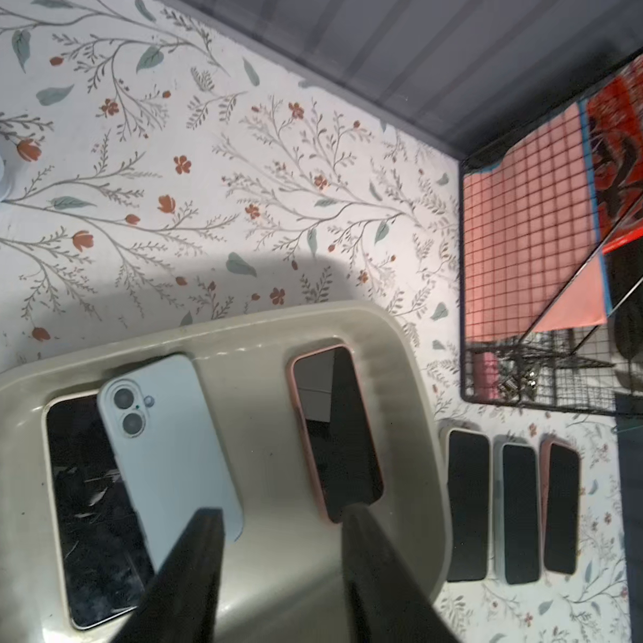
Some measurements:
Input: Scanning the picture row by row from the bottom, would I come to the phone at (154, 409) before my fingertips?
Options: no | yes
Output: no
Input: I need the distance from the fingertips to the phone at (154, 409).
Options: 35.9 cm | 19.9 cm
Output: 19.9 cm
